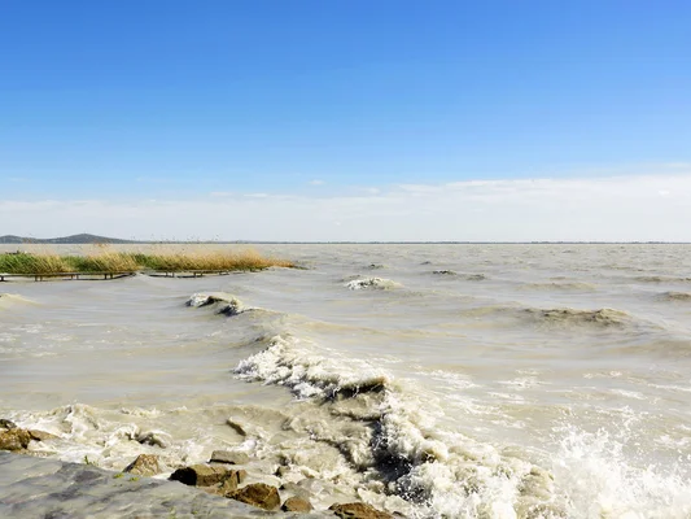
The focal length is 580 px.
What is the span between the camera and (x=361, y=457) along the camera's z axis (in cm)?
704

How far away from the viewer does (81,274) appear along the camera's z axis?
36150 mm

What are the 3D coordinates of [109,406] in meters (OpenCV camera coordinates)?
(-3.58, 2.24, 8.84)

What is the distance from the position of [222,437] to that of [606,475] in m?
4.67

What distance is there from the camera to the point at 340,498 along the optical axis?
5.80 metres

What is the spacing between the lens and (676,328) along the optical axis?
56.0 feet

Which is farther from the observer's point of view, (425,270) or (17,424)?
(425,270)

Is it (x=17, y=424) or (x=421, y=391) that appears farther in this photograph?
(x=421, y=391)

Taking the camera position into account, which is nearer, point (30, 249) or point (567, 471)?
point (567, 471)

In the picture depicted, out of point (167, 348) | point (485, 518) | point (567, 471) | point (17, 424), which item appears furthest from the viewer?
point (167, 348)

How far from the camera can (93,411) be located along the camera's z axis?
27.4 ft

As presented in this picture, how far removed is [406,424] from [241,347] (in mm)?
7273

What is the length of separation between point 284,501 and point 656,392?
782cm

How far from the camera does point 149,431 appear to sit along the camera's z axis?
301 inches

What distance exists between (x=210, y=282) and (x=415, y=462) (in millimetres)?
29399

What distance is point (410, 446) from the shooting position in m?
6.95

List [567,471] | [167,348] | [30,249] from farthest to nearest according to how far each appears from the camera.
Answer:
[30,249] → [167,348] → [567,471]

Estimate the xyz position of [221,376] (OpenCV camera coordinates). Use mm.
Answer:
(-2397, 2262, 11211)

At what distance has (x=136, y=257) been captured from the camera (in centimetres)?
4164

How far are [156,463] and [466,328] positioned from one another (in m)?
13.0

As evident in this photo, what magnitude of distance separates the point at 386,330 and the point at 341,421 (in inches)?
358

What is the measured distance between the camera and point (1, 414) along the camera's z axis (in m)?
8.33

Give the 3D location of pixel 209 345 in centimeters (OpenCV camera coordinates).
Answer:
(-339, 215, 1448)
